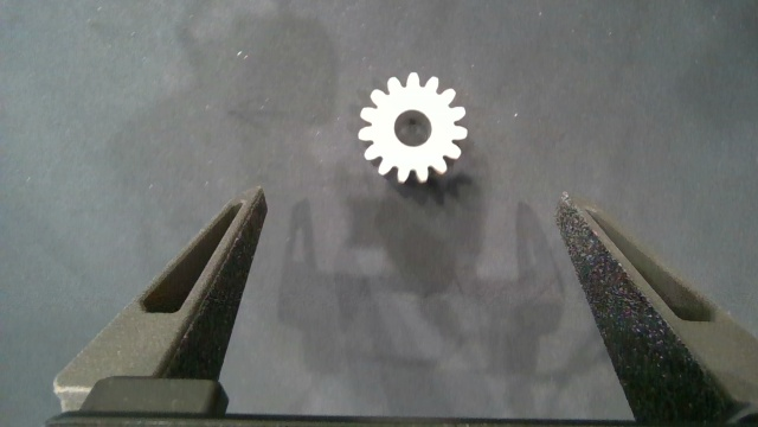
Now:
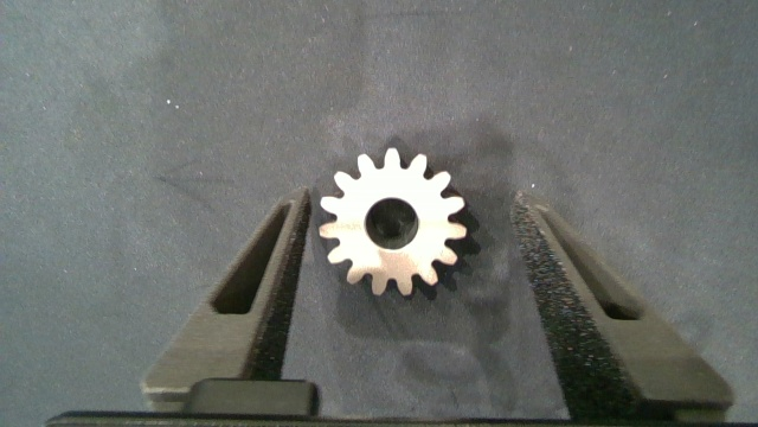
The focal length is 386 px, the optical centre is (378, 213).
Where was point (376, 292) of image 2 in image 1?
[400, 179]
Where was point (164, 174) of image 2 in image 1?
[233, 109]
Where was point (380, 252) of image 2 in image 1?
[404, 149]
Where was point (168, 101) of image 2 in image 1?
[239, 53]
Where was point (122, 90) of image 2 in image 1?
[204, 44]
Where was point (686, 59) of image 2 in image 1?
[628, 22]
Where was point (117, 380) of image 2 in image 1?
hidden
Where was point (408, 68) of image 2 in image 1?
[421, 27]
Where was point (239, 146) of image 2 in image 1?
[293, 86]
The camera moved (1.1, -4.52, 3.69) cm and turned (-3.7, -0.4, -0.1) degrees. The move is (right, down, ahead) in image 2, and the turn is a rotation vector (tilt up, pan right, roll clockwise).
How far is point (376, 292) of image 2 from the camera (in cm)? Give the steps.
Same point in image 1: (400, 179)
Lens distortion: small
Corrected for the turn = (400, 179) rotated by (3.7, 0.4, 0.1) degrees = (403, 154)
Parallax in y = 154 − 292 = -138 px
Pixels from centre = 154 − 213 = -59 px
Depth = (focal length × move down − pixels from centre × move ahead) / parallax = (386 × (-4.52) − (-59) × 3.69) / (-138) = (-1744.72 − (-217.71)) / (-138) = -1527.01 / (-138) = 11.1 cm
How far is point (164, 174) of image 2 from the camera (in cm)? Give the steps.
Same point in image 1: (233, 109)
Lens distortion: small
Corrected for the turn = (233, 109) rotated by (3.7, 0.4, 0.1) degrees = (233, 82)
Parallax in y = 82 − 174 = -92 px
Pixels from centre = 82 − 213 = -131 px
Depth = (focal length × move down − pixels from centre × move ahead) / parallax = (386 × (-4.52) − (-131) × 3.69) / (-92) = (-1744.72 − (-483.39)) / (-92) = -1261.33 / (-92) = 13.7 cm
